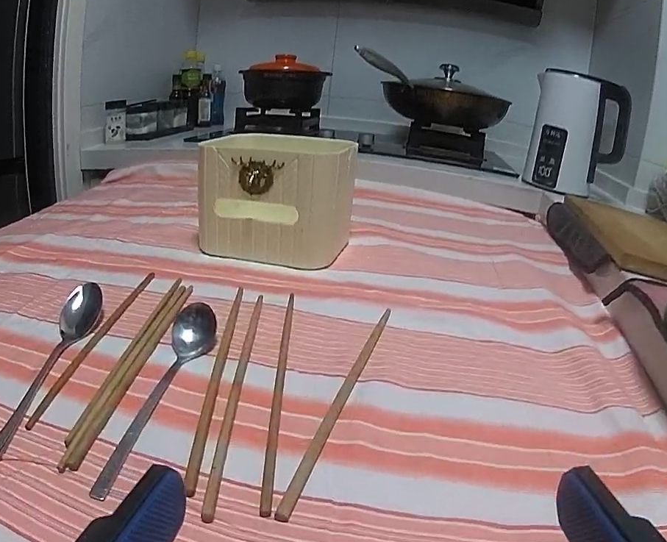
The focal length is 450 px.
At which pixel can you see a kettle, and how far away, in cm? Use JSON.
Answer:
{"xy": [576, 131], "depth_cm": 70.4}

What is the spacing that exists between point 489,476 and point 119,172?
0.895m

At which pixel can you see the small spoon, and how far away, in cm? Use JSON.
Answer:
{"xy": [193, 330], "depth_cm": 31.5}

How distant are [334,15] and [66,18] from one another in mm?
784

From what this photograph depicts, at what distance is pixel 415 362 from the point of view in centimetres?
32.2

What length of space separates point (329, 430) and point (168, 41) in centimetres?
131.1

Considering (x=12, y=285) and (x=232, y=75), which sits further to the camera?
(x=232, y=75)

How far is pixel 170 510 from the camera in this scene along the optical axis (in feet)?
0.311

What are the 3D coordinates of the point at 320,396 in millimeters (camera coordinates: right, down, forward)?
(-9, 80, 282)

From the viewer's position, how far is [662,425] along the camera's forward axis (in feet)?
0.792

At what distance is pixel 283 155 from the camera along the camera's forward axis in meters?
0.429

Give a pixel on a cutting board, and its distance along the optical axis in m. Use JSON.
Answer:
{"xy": [657, 248], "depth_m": 0.423}

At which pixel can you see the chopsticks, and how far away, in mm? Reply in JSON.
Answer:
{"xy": [232, 396], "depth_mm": 270}

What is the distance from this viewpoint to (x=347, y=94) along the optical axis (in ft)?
4.359

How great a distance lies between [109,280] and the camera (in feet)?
1.376

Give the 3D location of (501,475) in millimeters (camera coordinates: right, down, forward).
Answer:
(93, 112, 220)

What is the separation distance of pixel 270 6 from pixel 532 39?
0.800 meters

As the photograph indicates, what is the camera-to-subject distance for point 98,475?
20.0 cm

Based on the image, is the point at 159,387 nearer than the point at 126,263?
Yes

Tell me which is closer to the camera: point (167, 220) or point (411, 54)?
point (167, 220)

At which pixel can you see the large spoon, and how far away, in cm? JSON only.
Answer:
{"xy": [51, 362], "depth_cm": 28.6}

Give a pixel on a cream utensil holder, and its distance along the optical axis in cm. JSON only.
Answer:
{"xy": [279, 204], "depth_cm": 45.0}

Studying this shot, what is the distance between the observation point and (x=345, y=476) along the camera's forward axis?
0.220 metres
